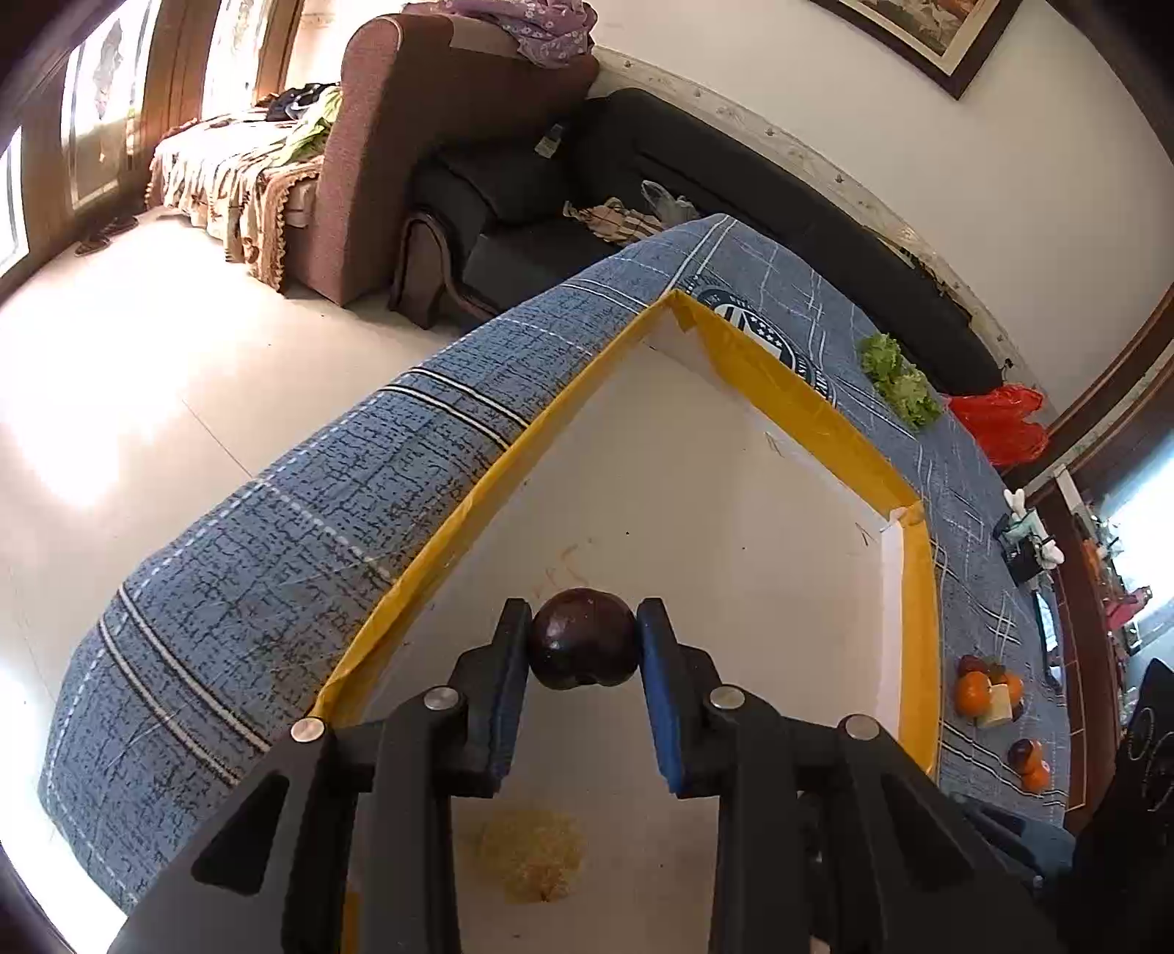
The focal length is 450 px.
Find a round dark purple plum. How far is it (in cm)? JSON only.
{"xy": [585, 641], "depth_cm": 10.1}
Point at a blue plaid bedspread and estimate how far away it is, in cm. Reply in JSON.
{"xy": [221, 637], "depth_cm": 9.6}
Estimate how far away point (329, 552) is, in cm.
12.5
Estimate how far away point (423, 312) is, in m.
1.241
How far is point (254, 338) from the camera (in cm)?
102.0
